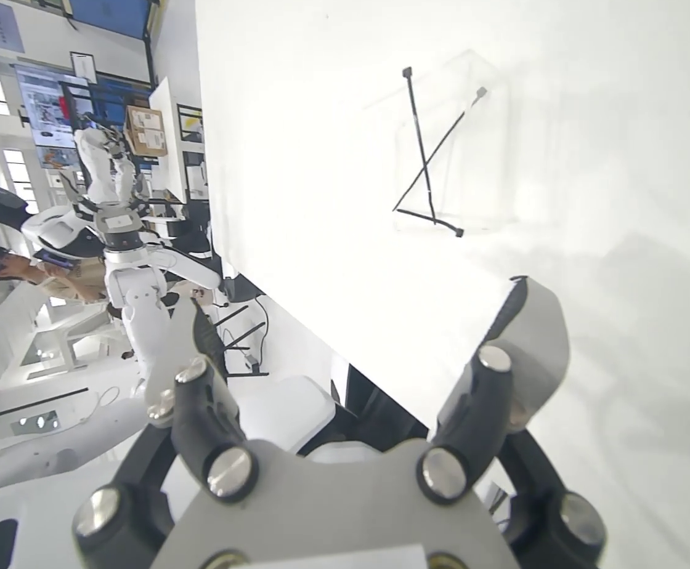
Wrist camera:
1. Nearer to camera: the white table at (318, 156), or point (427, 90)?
point (427, 90)
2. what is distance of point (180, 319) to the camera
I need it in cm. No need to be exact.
11 cm or so.
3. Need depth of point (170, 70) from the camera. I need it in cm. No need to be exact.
Close to 332 cm.
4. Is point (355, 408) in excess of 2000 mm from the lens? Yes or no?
No
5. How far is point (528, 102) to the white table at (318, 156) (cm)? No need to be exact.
Roughly 22 cm.
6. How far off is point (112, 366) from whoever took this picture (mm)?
Estimated at 4680 mm.
